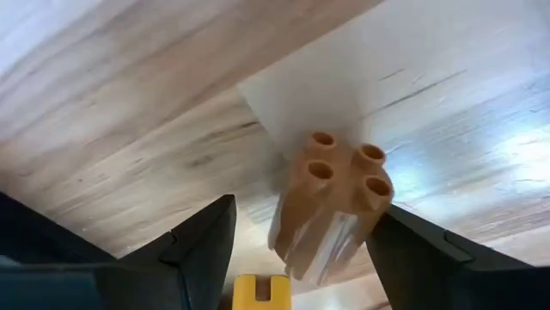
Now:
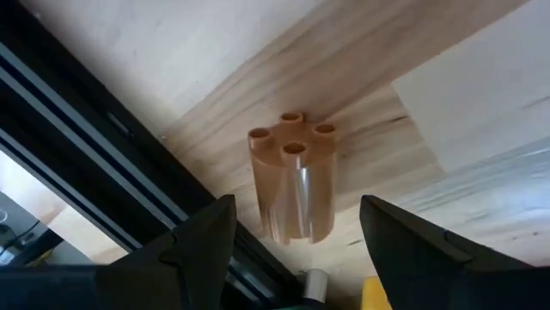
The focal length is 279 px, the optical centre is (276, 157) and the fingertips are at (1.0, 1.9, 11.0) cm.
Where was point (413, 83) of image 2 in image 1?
[262, 86]
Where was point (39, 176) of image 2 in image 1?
out of view
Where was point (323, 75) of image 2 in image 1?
[155, 70]
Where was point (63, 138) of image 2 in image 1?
out of view
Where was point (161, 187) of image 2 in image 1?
out of view
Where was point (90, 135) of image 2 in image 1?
out of view
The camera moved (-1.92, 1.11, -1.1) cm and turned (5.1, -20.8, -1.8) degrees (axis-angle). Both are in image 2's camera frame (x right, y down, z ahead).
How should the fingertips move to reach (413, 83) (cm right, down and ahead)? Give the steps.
Same point in image 1: (262, 86)
Lens distortion: small
Corrected for the turn = (262, 86) rotated by (-5.1, 20.8, 1.8) degrees = (368, 111)
Shift in x = 368 - 413 = -45 px
Pixels from centre = 368 - 276 = 92 px
Depth = (focal length * move right - pixels from centre * move ahead) / shift = (279 * (-1.92) - 92 * (-1.1)) / (-45) = (-535.68 - (-101.2)) / (-45) = -434.48 / (-45) = 9.7 cm
Right of the camera = (x - centre x) * depth / focal length = (413 - 276) * 9.7 / 279 = 4.8 cm
Down from the camera = (y - centre y) * depth / focal length = (83 - 157) * 9.7 / 279 = -2.6 cm
Offset = (right, down, depth) - fingertips = (4.8, -2.6, 9.7) - (1.0, 1.9, 11.0) = (3.8, -4.5, -1.3) cm
Between the fingers? no
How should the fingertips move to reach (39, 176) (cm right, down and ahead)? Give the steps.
Same point in image 1: out of view, so can't triangulate
Depth ≈ 15.2 cm
Right of the camera ≈ -13.1 cm
Down from the camera ≈ 1.1 cm
Offset = (right, down, depth) - fingertips = (-13.1, 1.1, 15.2) - (1.0, 1.9, 11.0) = (-14.1, -0.8, 4.2) cm
Between the fingers? no
